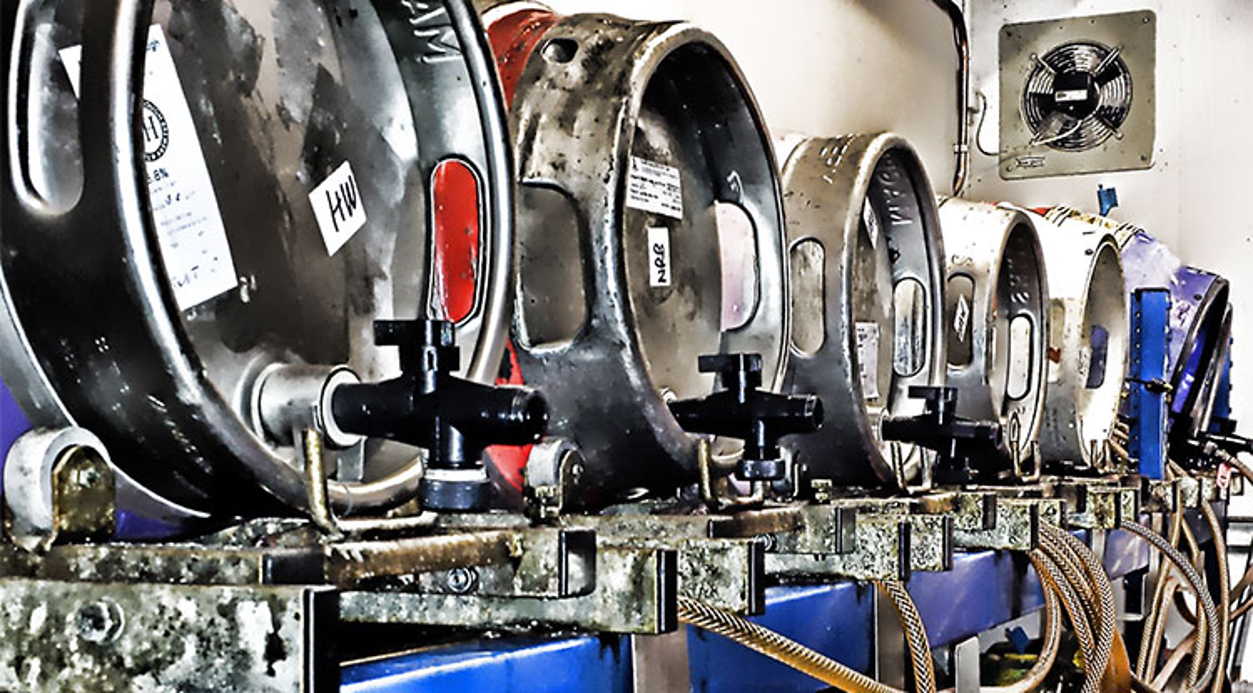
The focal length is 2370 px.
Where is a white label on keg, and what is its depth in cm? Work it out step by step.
Location: (177, 181)
Edge pixels: (151, 27), (211, 298)
Apparent span = sqrt((211 - 151)^2 + (298 - 27)^2) = 278 px
Actual span: about 18.0 cm
Depth = focal length * actual span / apparent span = 2370 * 18.0 / 278 = 153.5 cm
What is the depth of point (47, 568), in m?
1.44
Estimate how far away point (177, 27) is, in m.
1.56
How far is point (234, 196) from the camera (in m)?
1.58
